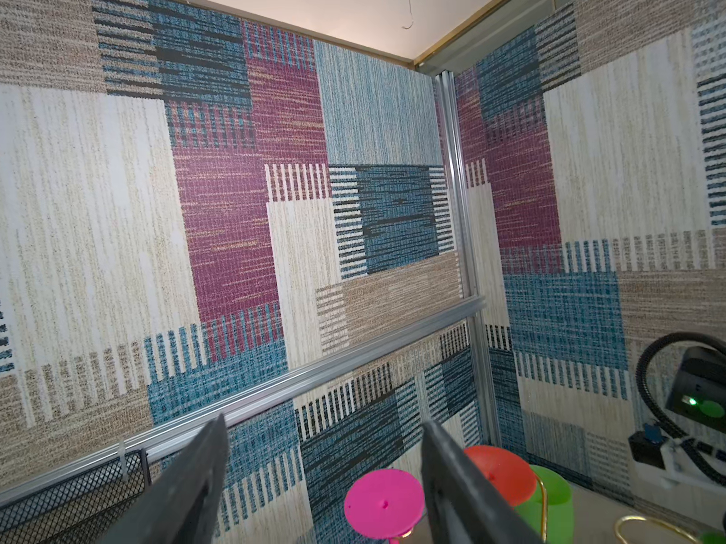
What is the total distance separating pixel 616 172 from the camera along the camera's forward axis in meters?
0.638

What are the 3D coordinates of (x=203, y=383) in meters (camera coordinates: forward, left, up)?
(0.436, 0.243, -0.157)

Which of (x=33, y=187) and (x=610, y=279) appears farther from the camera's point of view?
(x=610, y=279)

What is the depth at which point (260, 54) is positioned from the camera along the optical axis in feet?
1.583

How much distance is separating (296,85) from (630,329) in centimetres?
77.7

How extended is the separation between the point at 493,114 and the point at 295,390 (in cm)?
73.5

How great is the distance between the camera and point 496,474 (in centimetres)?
31.6

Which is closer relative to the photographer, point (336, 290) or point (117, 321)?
point (117, 321)

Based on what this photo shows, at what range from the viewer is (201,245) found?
1.397ft

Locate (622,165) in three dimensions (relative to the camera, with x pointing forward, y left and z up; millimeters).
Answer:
(631, -473, 185)

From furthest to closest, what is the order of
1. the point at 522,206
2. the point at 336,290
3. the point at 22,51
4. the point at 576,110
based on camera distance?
the point at 522,206
the point at 576,110
the point at 336,290
the point at 22,51

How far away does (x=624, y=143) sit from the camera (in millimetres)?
622

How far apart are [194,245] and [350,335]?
34.1 centimetres

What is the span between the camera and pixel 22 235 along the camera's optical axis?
29.6cm

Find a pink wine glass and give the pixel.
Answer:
[382, 504]

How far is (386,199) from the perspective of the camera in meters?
0.690

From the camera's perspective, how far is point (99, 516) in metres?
0.321

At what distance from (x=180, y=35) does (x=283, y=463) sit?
0.659 meters
